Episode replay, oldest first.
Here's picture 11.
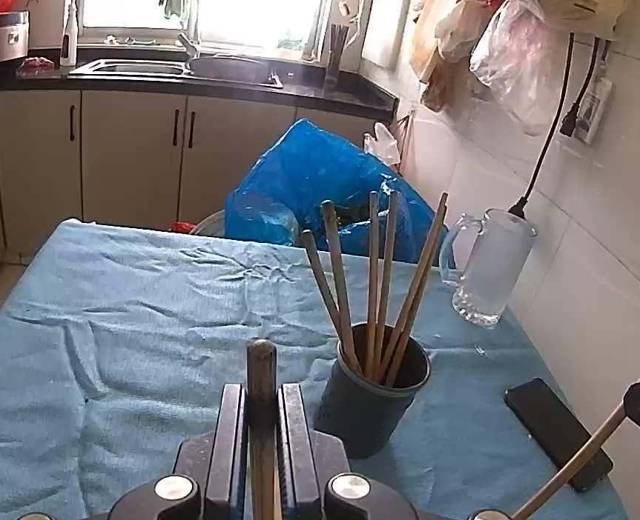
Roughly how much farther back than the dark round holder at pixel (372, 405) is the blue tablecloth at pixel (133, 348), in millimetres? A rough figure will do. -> 86 mm
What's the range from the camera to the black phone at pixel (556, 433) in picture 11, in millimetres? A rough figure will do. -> 453 mm
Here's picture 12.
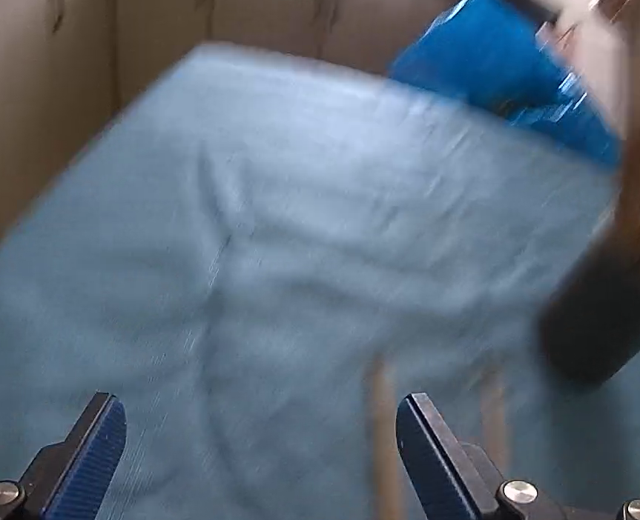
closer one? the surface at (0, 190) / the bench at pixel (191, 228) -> the bench at pixel (191, 228)
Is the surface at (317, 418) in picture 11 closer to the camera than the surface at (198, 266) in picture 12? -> nope
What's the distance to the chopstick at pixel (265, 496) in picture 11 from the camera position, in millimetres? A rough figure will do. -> 115 mm
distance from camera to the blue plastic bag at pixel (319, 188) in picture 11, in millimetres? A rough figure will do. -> 938 mm
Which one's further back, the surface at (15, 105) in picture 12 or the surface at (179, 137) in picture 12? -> the surface at (15, 105) in picture 12
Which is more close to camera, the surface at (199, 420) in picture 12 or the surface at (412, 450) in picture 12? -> the surface at (412, 450) in picture 12
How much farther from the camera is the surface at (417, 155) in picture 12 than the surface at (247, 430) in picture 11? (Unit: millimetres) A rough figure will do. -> 314 mm
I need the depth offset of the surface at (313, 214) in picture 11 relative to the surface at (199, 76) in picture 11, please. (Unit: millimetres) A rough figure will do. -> -500 mm
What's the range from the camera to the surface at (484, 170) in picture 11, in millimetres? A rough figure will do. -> 981 mm
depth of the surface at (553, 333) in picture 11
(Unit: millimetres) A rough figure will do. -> 717 mm
